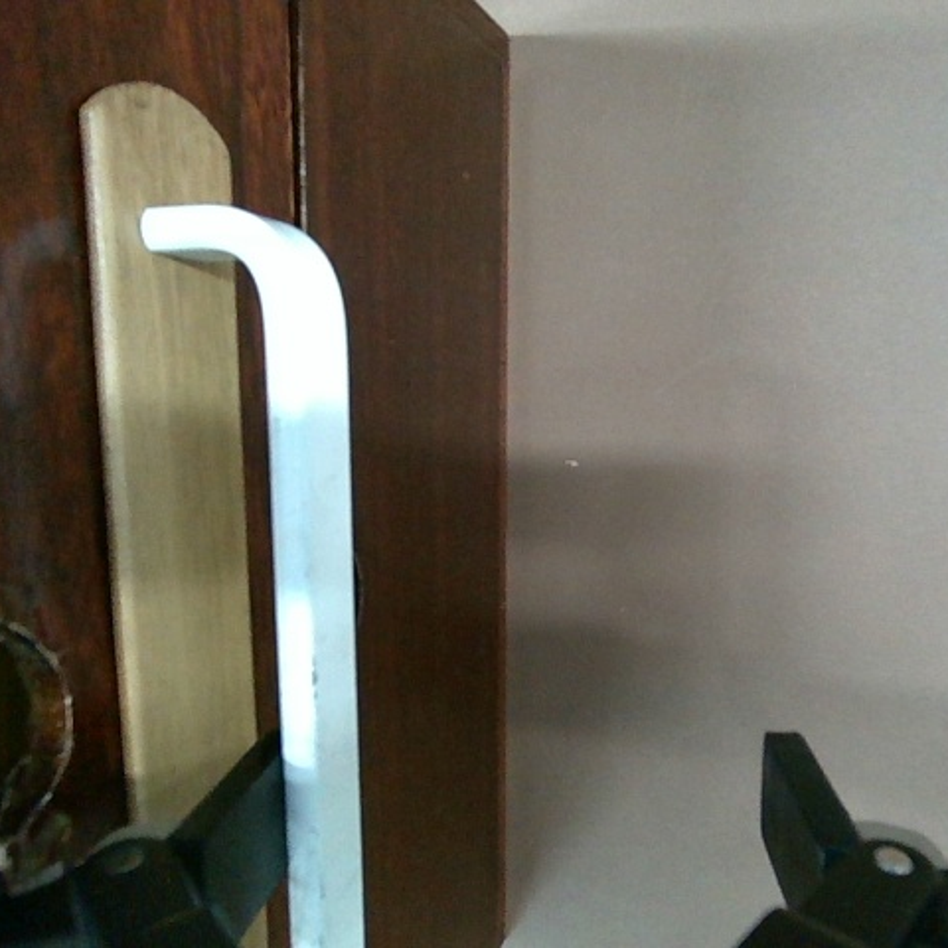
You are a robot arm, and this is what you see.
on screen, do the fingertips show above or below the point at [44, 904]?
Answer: The fingertips appear above the point at [44, 904] in the picture.
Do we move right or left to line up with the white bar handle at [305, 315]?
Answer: In the photo, the white bar handle at [305, 315] is found to the left of the gripper.
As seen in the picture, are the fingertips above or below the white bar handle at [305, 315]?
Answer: In the picture, the fingertips are below the white bar handle at [305, 315].
